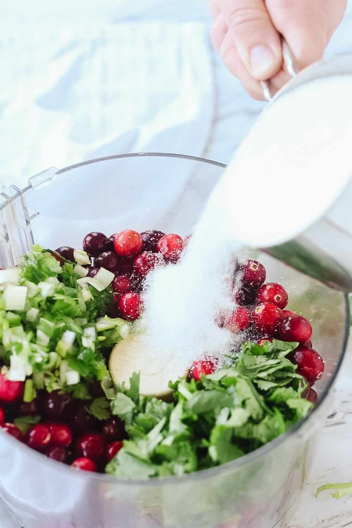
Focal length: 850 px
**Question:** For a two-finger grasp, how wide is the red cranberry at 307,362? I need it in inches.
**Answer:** 0.7 inches.

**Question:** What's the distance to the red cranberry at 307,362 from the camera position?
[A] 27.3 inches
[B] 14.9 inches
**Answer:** B

